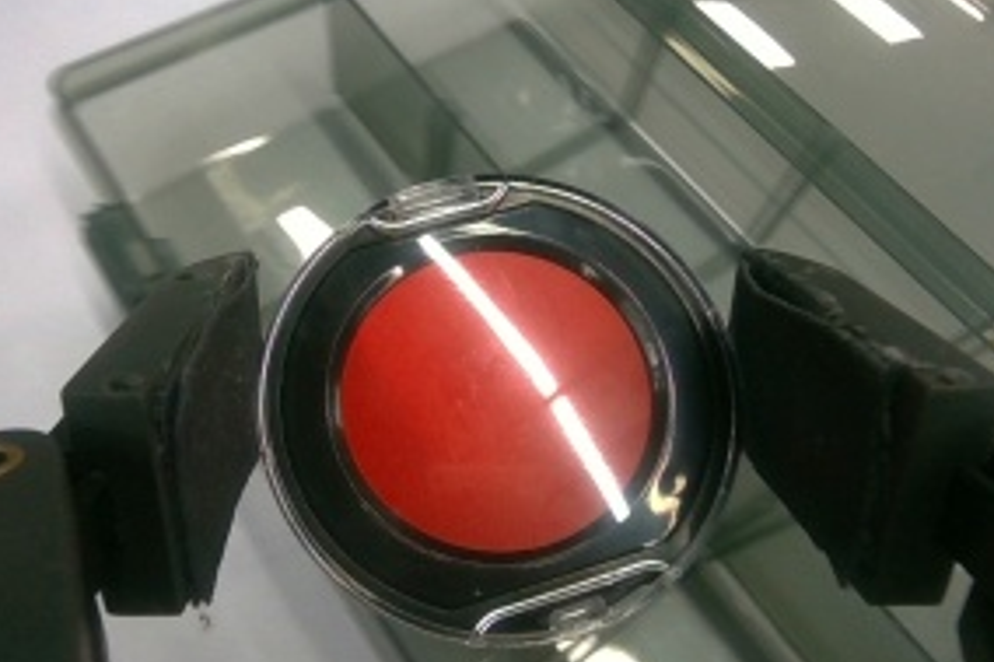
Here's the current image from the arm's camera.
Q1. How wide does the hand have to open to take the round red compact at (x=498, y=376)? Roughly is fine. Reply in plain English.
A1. The round red compact at (x=498, y=376) measures 0.05 metres across.

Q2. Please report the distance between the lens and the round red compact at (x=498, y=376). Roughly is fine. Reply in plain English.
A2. Seen from the camera, the round red compact at (x=498, y=376) lies at a depth of 0.09 metres.

